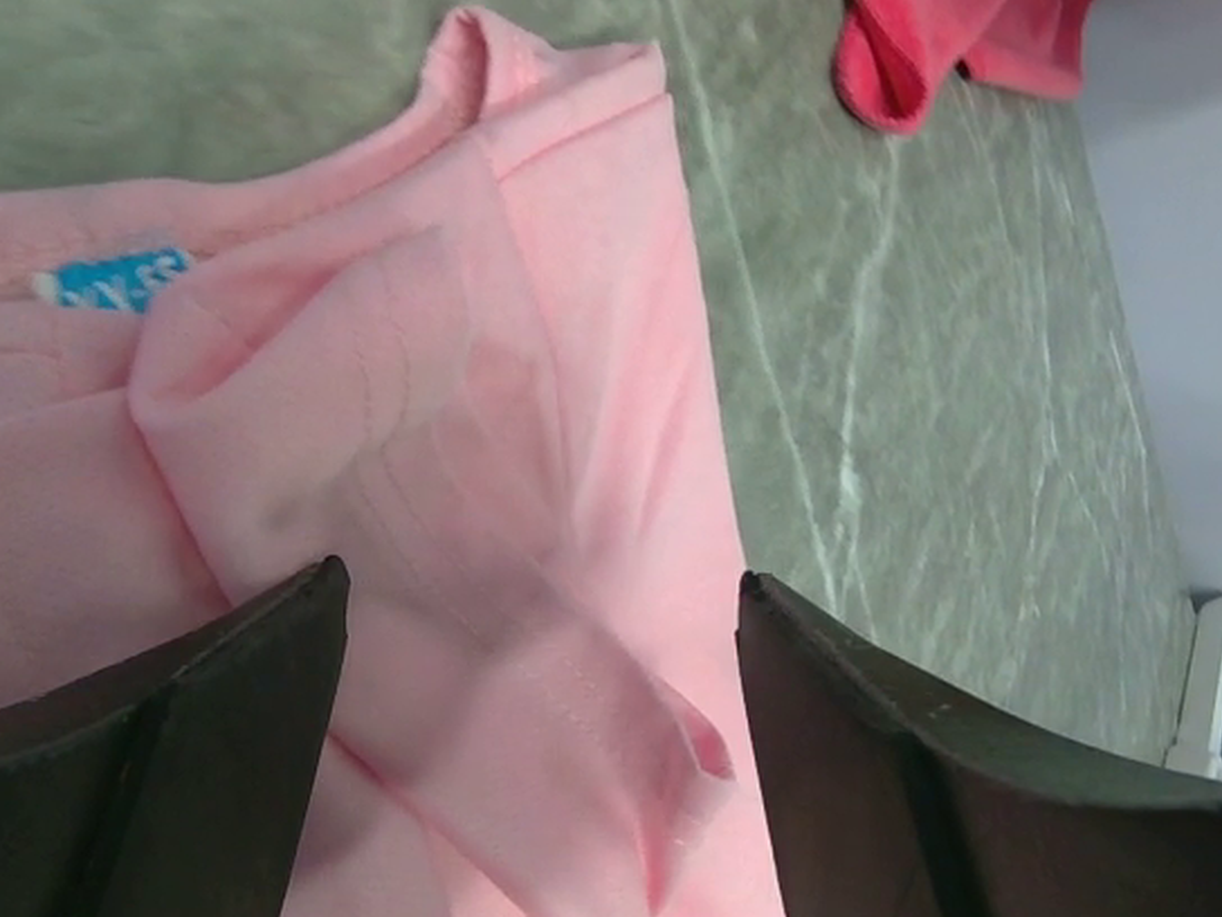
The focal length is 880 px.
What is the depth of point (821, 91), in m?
0.294
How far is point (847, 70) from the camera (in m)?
0.298
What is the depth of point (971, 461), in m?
0.367
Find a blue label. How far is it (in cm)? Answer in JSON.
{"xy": [122, 284], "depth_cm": 13.1}
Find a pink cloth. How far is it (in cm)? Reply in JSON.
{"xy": [423, 365], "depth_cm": 15.9}
